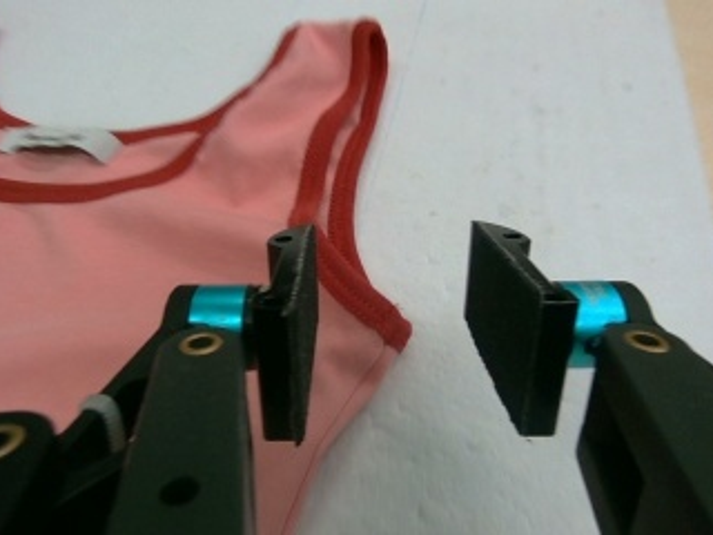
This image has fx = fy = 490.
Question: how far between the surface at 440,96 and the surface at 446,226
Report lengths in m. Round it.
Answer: 0.08

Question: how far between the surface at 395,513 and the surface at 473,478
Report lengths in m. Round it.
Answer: 0.02

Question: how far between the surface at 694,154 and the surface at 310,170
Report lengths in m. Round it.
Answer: 0.15

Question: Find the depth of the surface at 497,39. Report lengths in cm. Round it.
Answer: 25

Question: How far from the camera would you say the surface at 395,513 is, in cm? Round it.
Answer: 12

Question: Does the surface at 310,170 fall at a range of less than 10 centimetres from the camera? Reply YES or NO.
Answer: NO.

